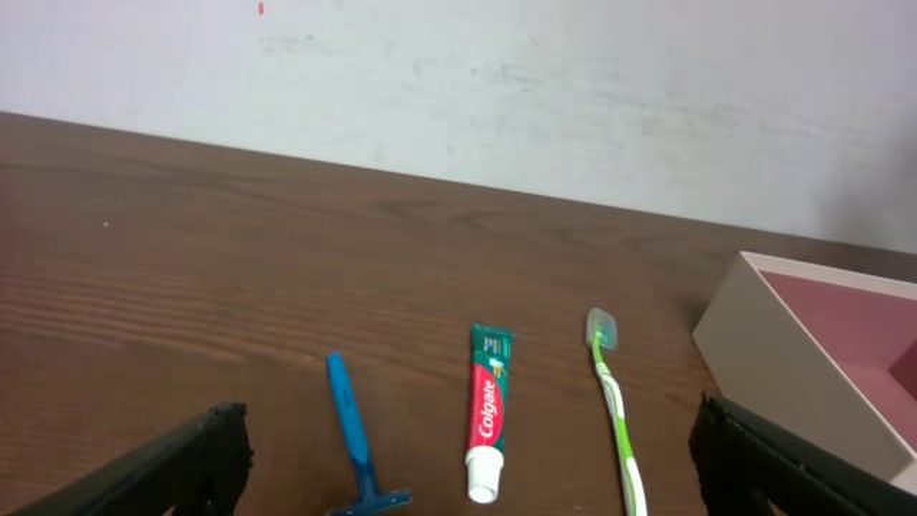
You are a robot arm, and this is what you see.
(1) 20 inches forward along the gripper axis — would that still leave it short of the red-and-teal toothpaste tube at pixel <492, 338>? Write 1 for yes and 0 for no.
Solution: 0
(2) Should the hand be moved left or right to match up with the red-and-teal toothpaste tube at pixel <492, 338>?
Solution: Right.
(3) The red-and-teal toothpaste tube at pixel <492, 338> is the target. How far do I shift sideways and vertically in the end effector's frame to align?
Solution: Right: 0.9 inches, down: 5.4 inches.
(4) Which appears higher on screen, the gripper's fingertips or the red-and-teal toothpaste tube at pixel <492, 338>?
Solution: The red-and-teal toothpaste tube at pixel <492, 338>.
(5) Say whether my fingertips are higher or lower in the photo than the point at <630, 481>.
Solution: Higher.
